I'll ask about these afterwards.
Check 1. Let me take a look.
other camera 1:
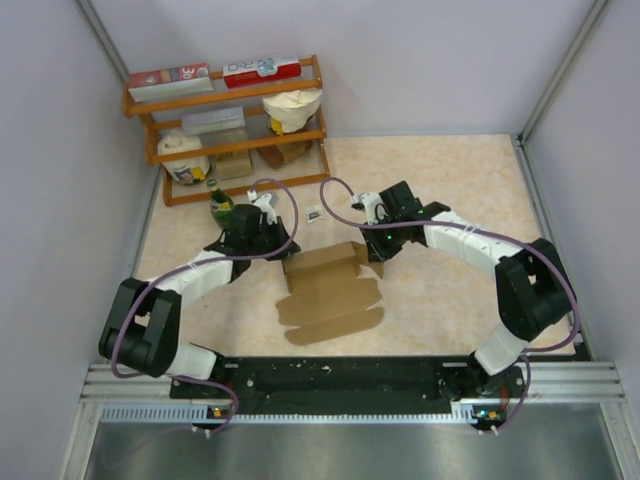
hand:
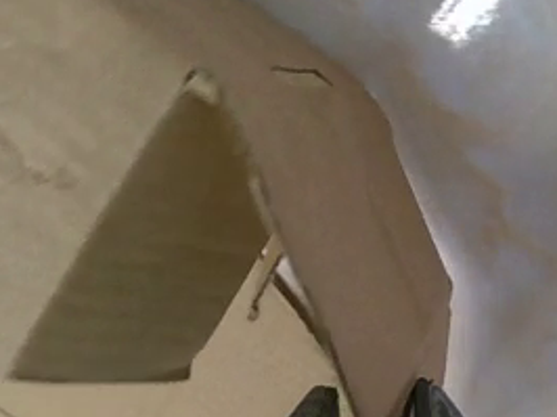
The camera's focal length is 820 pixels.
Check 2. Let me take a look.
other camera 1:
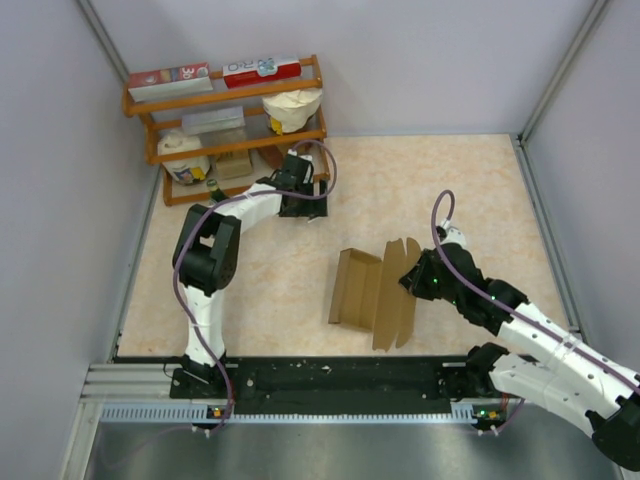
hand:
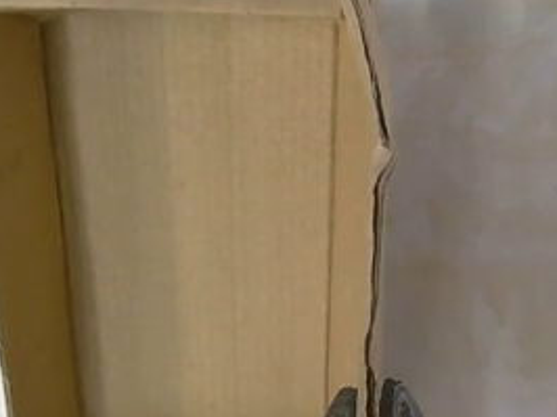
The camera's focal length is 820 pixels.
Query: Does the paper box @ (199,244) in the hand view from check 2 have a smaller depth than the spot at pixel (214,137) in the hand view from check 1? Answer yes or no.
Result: No.
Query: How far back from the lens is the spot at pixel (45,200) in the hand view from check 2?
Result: 10.1 inches.
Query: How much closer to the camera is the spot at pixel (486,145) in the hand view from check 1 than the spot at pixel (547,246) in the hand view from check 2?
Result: 2.2 inches.
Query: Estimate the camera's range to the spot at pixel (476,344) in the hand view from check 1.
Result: 7.7 inches.
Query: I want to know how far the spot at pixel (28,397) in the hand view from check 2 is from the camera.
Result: 9.9 inches.
